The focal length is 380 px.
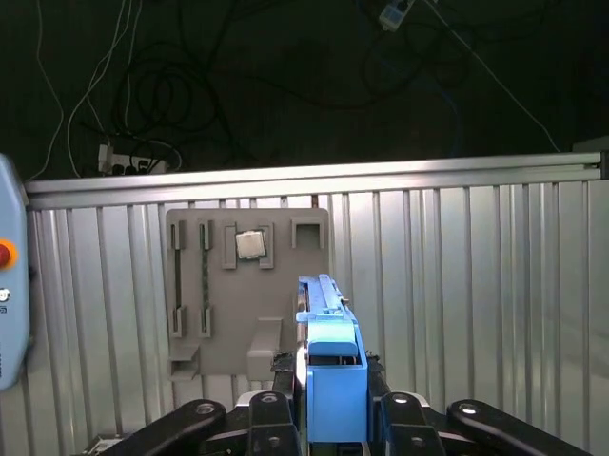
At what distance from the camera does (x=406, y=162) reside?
0.482 metres

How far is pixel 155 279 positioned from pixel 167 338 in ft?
0.261

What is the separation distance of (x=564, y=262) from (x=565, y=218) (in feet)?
0.191

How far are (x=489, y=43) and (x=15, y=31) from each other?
1606 mm

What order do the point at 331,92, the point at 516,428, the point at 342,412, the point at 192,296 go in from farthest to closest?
the point at 331,92 > the point at 192,296 > the point at 342,412 > the point at 516,428

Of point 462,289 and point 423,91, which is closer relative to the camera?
point 462,289

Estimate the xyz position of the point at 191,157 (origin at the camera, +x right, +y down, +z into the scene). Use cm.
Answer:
(-38.1, -25.6, 127.4)

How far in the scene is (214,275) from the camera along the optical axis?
1.578ft

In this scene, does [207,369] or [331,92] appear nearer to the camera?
[207,369]

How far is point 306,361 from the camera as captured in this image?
0.141 m

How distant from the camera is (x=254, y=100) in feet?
4.126

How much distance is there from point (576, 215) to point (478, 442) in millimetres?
506

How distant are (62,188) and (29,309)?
0.164 metres

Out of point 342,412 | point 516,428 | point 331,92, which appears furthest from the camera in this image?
point 331,92

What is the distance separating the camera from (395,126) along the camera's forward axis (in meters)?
1.275

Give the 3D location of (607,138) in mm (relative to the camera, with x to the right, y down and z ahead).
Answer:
(1044, -326, 1281)

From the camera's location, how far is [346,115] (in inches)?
49.90

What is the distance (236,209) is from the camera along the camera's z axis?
47.9 centimetres

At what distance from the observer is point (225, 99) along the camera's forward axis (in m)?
1.258

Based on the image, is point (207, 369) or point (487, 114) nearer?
point (207, 369)

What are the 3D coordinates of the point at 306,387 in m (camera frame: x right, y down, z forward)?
(0.001, 0.053, 0.130)

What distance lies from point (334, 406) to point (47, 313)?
0.501 meters

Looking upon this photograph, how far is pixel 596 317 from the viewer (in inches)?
19.69
